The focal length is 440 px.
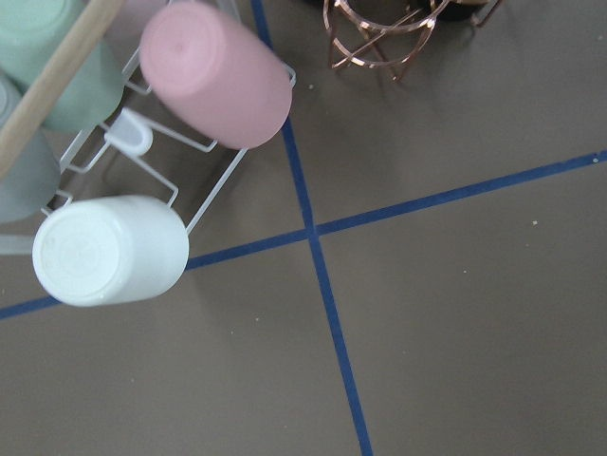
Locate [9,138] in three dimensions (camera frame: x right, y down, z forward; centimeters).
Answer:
(-15.6, -4.9, 23.2)

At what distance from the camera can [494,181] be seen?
39.7 centimetres

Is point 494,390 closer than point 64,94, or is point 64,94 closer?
point 64,94

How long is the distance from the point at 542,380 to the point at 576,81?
0.271 metres

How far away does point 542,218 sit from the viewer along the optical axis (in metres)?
0.396

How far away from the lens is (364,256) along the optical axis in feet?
1.308

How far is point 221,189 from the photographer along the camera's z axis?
402 mm

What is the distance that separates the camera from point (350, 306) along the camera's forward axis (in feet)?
1.308

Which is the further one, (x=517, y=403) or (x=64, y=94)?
(x=517, y=403)

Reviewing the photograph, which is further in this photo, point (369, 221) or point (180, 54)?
point (369, 221)

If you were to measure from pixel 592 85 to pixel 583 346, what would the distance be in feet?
0.771

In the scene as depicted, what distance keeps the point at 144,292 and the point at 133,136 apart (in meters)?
0.101

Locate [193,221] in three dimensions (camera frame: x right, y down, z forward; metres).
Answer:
(-0.099, -0.008, 0.398)

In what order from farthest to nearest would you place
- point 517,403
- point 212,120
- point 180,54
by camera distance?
point 517,403 > point 212,120 > point 180,54

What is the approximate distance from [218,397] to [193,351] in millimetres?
48

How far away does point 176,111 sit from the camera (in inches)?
10.61

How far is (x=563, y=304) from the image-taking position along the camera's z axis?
1.295 feet

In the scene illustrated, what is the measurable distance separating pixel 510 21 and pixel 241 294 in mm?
347

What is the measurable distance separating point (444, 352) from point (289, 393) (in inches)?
5.67

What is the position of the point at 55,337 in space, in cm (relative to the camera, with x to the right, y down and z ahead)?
(-22.8, 9.8, 40.4)

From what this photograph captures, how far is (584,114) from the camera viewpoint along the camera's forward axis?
15.59 inches

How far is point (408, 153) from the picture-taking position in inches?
15.70

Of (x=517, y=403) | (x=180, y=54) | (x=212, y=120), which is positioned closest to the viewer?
(x=180, y=54)
